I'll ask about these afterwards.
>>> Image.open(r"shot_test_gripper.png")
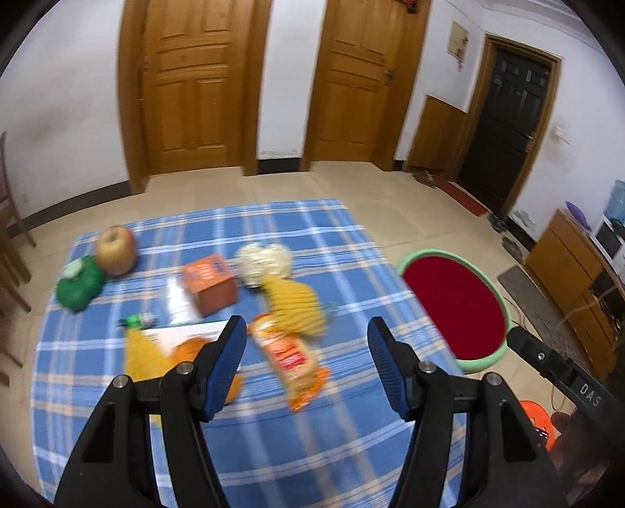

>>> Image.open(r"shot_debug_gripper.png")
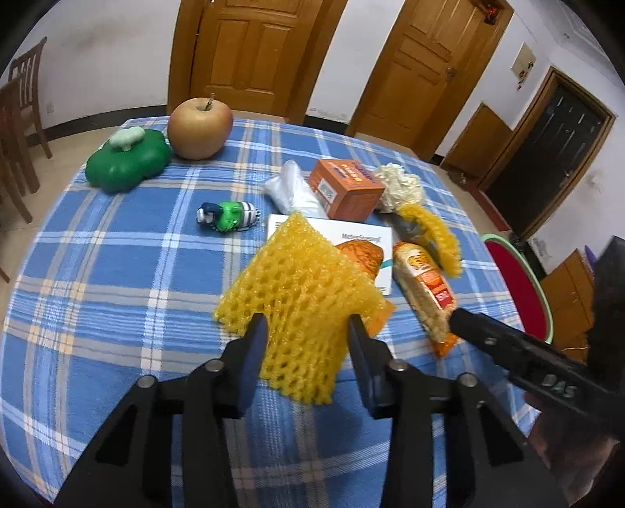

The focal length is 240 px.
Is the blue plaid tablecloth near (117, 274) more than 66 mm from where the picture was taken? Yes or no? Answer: yes
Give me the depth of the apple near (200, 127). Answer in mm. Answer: 179
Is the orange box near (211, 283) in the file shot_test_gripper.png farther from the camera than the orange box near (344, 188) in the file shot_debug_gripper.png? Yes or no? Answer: yes
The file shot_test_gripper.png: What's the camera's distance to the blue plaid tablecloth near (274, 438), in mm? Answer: 164
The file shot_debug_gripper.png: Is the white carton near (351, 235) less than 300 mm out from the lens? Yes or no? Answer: yes
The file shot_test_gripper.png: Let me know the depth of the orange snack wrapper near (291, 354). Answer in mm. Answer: 209
